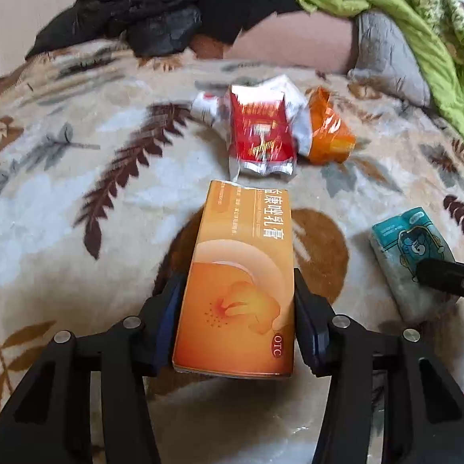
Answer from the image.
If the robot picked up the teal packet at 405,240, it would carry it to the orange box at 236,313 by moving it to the left in the frame.
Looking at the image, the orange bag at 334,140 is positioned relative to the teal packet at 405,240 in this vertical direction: up.
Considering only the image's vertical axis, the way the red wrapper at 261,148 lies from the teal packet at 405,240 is up.
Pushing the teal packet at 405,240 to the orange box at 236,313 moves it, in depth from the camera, closer
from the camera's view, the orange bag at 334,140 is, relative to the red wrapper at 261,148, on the right.
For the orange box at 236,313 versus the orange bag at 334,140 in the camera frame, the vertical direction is down.
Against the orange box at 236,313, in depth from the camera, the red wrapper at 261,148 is farther.
